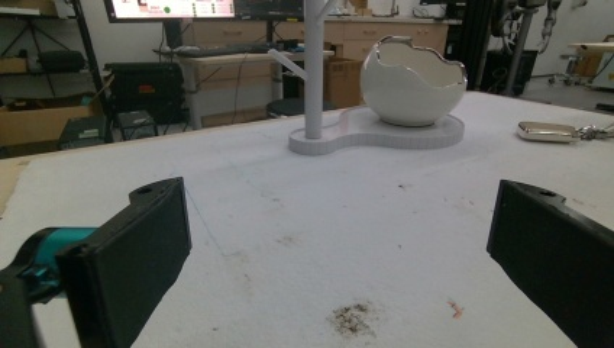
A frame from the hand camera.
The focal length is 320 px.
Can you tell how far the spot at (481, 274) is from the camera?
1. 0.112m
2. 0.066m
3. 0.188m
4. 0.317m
3. 0.188m
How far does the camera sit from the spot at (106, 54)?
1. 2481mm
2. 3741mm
1. 2481mm
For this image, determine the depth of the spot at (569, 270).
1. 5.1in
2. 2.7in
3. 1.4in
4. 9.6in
2. 2.7in
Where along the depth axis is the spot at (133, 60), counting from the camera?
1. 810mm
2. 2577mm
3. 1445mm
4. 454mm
2. 2577mm
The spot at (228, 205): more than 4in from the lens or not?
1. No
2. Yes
2. Yes
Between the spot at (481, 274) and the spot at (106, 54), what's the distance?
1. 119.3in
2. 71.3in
1. 119.3in
